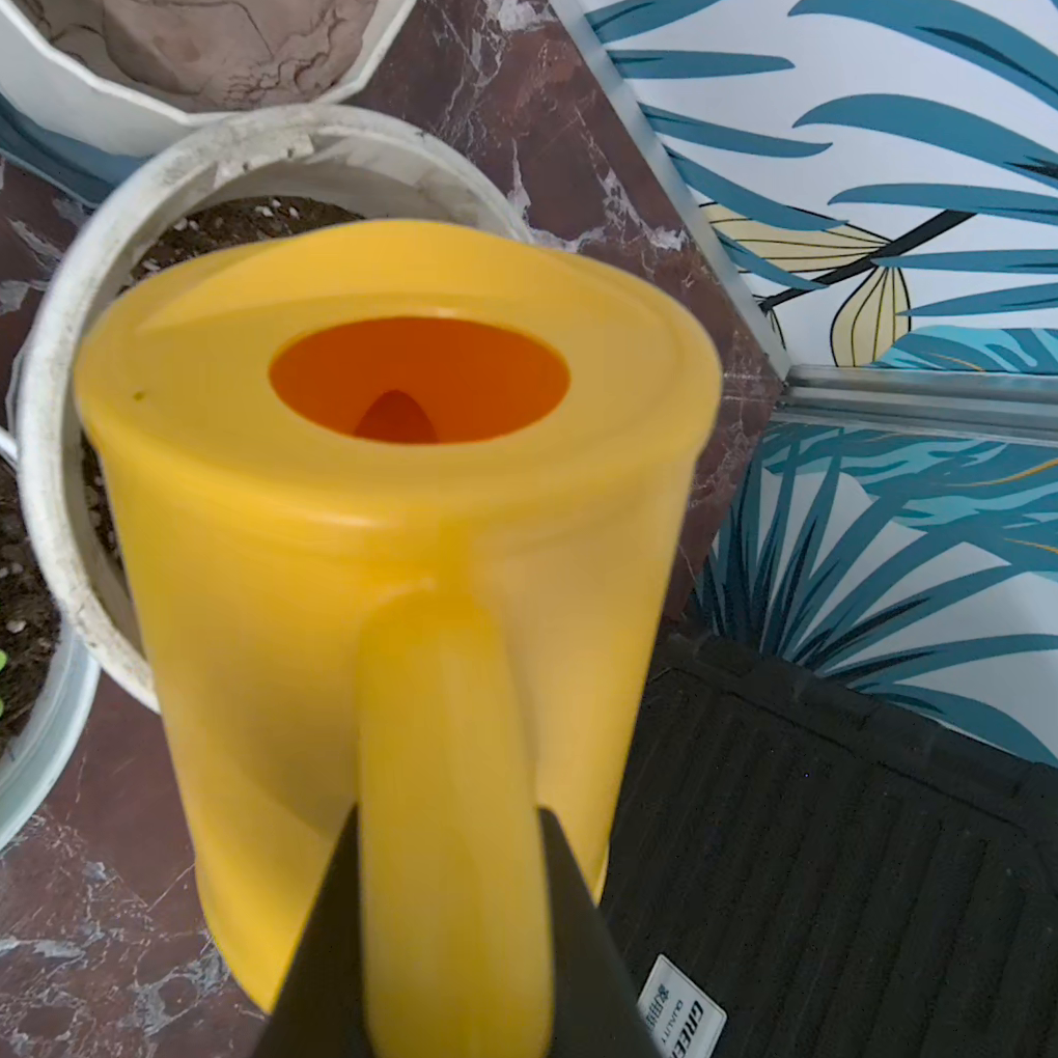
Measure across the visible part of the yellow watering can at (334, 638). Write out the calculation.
True span ≈ 13.5 cm
Endpoints: (249, 994), (435, 224)
Span in the image = √((435 − 249)² + (994 − 224)²) = 792 px
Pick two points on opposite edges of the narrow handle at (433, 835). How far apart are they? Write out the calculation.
True span ≈ 1.6 cm
Endpoints: (359, 838), (539, 831)
Span in the image = √((539 − 359)² + (838 − 831)²) = 180 px
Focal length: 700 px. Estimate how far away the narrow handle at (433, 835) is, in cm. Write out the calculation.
Depth = focal length × true span / span in the image = 700 × 1.6 / 180 = 6.2 cm
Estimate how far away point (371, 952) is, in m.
0.057
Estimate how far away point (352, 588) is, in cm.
7.5
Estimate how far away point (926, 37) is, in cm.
35.2
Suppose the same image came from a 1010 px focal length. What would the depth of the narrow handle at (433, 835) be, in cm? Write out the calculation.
Depth = focal length × true span / span in the image = 1010 × 1.6 / 180 = 9.0 cm
